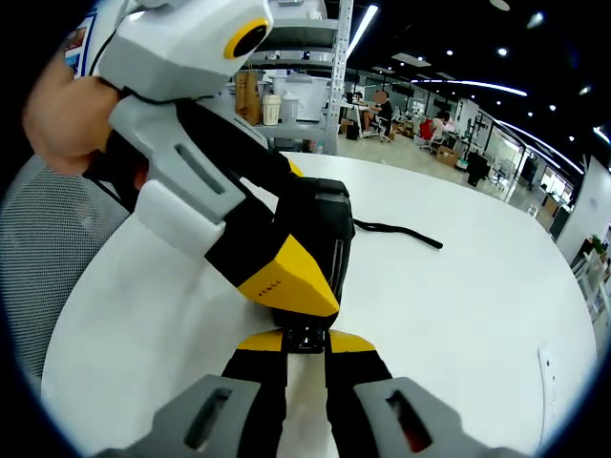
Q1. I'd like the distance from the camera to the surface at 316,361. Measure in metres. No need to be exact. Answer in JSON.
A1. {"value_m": 0.11}

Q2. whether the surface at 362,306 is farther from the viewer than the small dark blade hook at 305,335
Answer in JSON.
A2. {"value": true}

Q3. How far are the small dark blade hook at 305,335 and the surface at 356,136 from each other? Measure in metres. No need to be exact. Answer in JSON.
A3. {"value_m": 4.28}

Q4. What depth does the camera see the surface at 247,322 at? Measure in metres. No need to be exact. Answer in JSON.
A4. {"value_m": 0.13}

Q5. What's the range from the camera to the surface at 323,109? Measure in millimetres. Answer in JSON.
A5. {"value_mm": 912}

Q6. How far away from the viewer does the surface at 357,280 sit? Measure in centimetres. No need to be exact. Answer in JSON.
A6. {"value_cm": 17}

